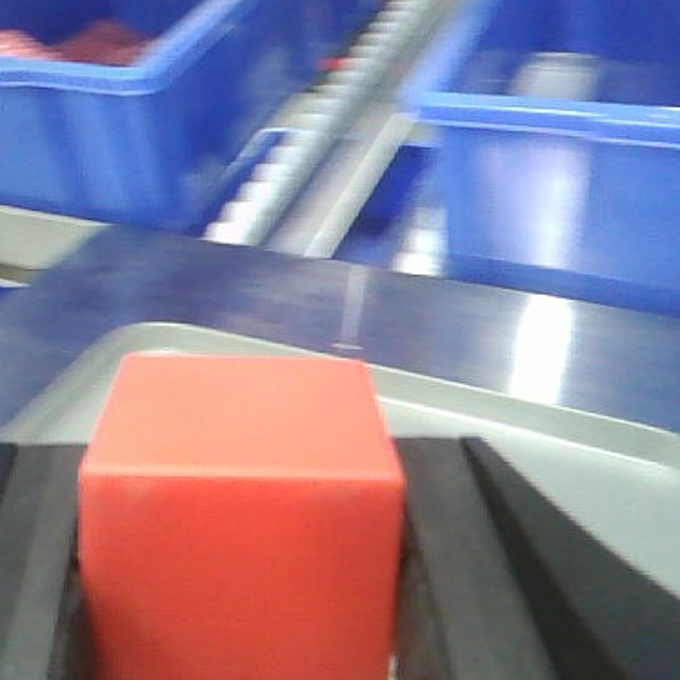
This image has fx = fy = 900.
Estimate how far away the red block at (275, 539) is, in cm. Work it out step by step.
Physical size ~ 3.3 cm
Edges: (80, 539), (399, 539)
Size in pixels = 399 - 80 = 319 px
Distance = focal length * physical size / size in pixels = 900 * 3.3 / 319 = 9.3 cm
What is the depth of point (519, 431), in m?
0.481
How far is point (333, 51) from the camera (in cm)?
96.3
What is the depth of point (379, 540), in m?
0.095
